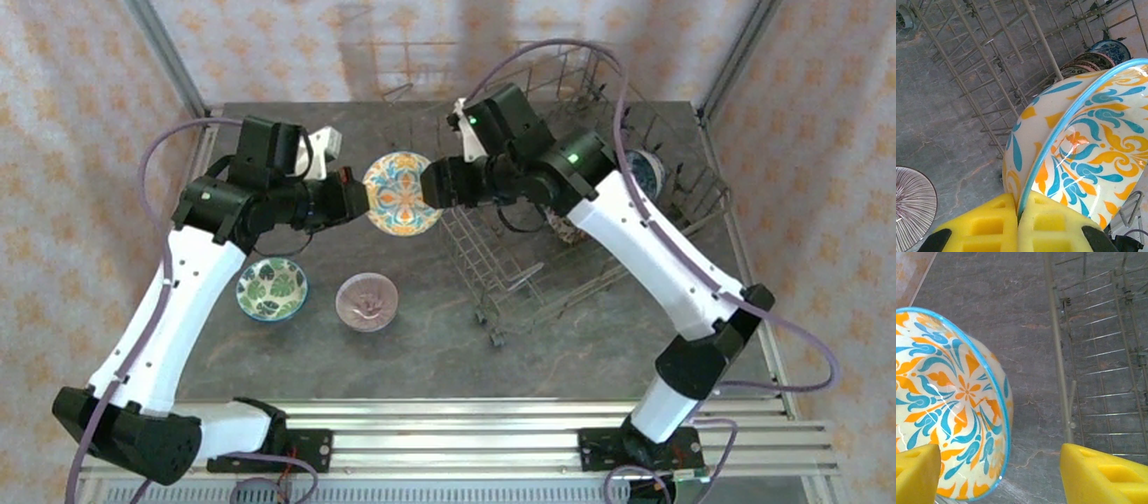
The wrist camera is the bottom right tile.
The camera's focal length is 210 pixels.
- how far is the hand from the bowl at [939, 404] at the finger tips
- 9.5 cm
